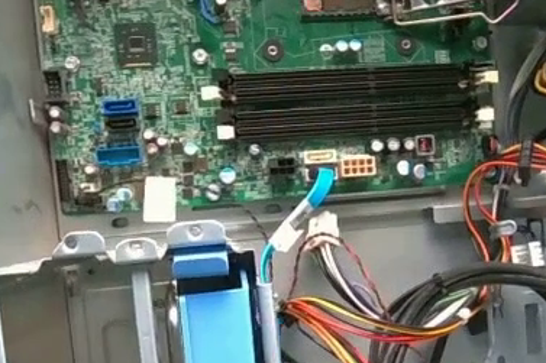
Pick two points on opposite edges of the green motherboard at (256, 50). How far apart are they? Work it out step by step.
Real size ≈ 24.5 cm
Edges: (43, 61), (486, 40)
Apparent size = √((486 − 43)² + (61 − 40)²) = 443 px
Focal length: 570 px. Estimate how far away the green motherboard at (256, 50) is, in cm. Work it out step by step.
Depth = focal length × real size ÷ apparent size = 570 × 24.5 ÷ 443 = 31.5 cm
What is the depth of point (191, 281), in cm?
17.7
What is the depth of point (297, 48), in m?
0.318
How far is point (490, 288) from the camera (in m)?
0.297
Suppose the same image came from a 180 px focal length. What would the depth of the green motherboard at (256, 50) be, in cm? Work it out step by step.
Depth = focal length × real size ÷ apparent size = 180 × 24.5 ÷ 443 = 10.0 cm
